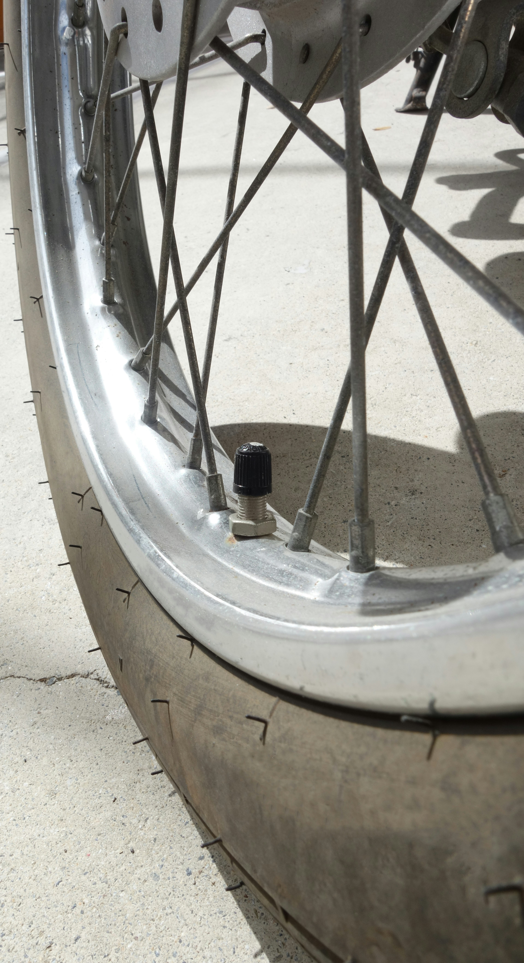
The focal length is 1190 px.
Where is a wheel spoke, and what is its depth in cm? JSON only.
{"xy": [218, 277], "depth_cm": 38.8}
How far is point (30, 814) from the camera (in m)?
0.378
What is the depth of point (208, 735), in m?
0.308
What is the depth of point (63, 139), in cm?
46.2
